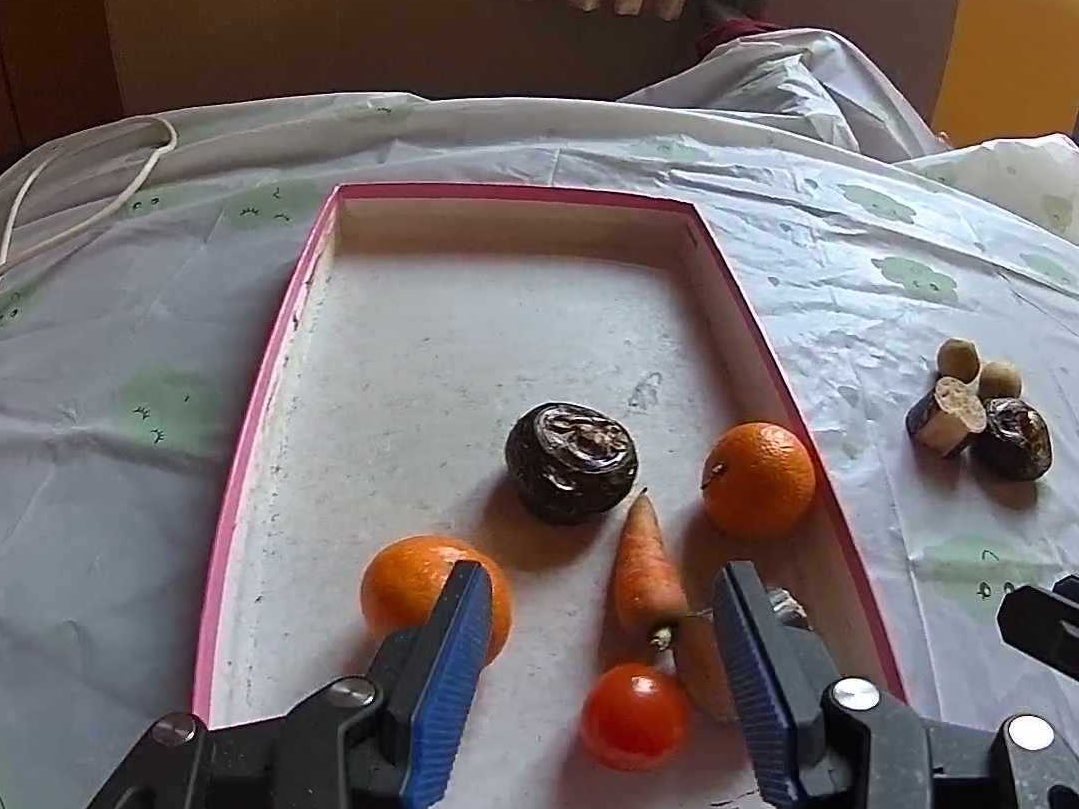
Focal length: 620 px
Which has the shorter real-world length, the red tomato at (633, 717) or the dark round fruit at (573, 460)? Answer: the red tomato
in the photo, does the carrot have to go down or up to get to the pink-rimmed tray at (286, 355)? Answer: up
So in this shot, is the red tomato at (633, 717) right or left of the pink-rimmed tray at (286, 355)? Answer: right
left or right: which way does the dark round fruit at (573, 460) go to reach the pink-rimmed tray at (286, 355)? Answer: left
Looking at the picture, is the pink-rimmed tray at (286, 355) down or up from the red tomato at (633, 717)? Just say which. Answer: up
Given that the pink-rimmed tray at (286, 355) won't move, must the carrot go left or right to reach it? Answer: left
